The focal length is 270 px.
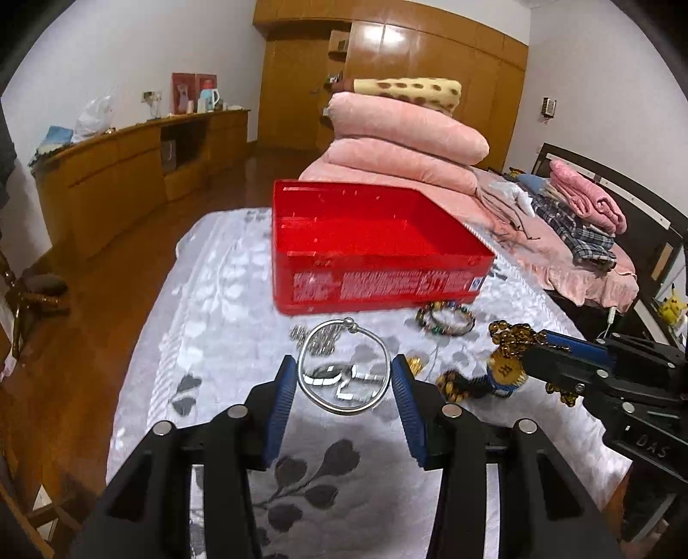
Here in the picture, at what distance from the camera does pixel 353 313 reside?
26.5 centimetres

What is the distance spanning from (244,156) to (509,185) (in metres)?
2.533

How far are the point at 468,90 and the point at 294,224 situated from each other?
11.370 ft

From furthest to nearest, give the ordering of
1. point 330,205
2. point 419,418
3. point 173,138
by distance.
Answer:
point 173,138, point 330,205, point 419,418

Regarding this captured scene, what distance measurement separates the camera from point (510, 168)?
7.067 feet

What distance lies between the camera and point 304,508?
0.395ft

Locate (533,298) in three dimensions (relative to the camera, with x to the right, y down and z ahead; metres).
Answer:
(0.299, 0.009, 0.339)

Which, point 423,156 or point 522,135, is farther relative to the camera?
point 522,135

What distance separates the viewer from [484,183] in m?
0.996

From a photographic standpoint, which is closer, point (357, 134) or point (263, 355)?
point (263, 355)

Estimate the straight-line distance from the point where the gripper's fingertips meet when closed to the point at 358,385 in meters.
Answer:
0.080

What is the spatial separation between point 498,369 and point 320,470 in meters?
0.126

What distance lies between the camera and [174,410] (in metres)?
0.152

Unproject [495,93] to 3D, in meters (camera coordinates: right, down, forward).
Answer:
(1.924, -2.549, 2.221)

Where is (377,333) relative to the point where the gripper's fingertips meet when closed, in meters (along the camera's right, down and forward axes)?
(0.032, 0.004, 0.119)

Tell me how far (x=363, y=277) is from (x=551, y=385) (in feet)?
0.582

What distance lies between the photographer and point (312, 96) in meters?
2.918

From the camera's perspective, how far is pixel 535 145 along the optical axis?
2053 millimetres

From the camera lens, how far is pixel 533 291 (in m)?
0.355

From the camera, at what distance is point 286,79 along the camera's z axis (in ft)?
9.151

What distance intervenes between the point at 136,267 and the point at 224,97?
249.5cm

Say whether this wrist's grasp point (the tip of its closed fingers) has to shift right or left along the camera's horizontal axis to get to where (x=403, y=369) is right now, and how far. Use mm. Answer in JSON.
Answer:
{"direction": "right", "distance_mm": 25}

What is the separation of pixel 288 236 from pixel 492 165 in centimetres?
362.8

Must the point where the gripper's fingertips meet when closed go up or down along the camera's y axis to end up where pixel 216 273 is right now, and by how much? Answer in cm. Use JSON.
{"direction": "up", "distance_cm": 5.8}

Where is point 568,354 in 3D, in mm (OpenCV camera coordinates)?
(116, 32, 97)

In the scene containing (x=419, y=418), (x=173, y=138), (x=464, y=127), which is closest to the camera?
(x=419, y=418)

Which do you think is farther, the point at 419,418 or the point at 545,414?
the point at 545,414
